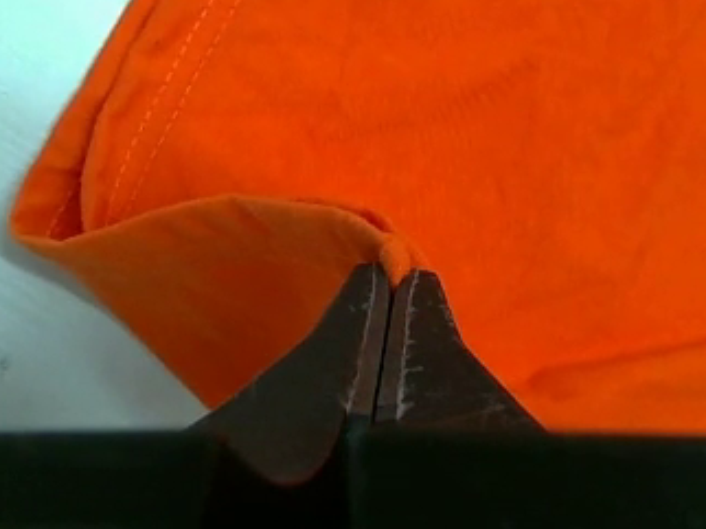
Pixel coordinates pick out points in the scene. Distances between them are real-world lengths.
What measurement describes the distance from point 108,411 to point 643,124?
182 millimetres

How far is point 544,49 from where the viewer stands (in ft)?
0.84

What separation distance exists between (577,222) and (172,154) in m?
0.12

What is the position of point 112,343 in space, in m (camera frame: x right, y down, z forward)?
(-0.062, 0.020, 0.235)

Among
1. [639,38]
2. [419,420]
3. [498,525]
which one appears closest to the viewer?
[498,525]

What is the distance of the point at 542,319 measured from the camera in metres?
0.27

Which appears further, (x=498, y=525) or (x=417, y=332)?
(x=417, y=332)

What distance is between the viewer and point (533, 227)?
263mm

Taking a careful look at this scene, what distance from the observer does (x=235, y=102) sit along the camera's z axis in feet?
0.76

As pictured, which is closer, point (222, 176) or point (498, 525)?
point (498, 525)

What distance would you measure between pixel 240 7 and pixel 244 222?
7.3 centimetres

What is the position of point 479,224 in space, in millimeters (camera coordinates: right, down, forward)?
(38, -12, 258)

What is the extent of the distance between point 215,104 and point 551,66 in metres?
0.10

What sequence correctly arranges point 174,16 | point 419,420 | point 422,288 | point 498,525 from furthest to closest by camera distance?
point 174,16, point 422,288, point 419,420, point 498,525

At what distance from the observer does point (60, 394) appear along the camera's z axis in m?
0.23

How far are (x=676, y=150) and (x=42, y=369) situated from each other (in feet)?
0.66

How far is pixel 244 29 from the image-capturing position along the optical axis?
230mm

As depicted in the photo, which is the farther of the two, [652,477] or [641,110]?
[641,110]

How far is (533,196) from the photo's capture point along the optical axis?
262 millimetres

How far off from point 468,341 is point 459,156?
0.06 m

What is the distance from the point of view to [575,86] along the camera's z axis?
0.854 feet

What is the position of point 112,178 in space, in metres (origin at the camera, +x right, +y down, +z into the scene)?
(-0.061, -0.022, 0.226)

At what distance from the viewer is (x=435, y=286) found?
5.28 inches
